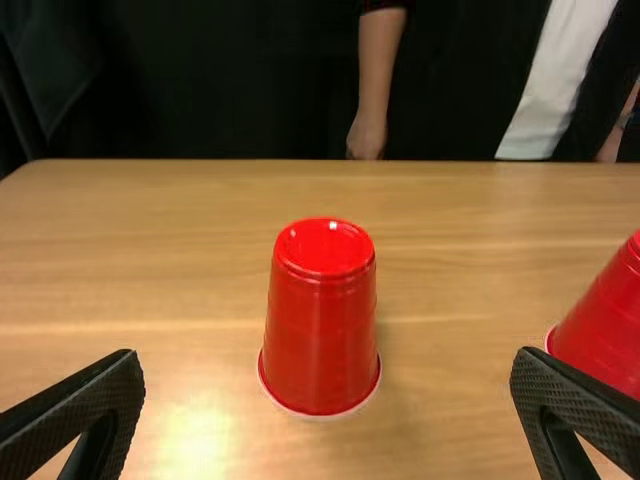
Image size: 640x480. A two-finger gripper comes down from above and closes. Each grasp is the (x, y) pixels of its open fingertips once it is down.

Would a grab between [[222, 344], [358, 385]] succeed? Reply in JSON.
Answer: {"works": false, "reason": "misses"}

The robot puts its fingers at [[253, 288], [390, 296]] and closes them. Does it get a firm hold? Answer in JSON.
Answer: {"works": true}

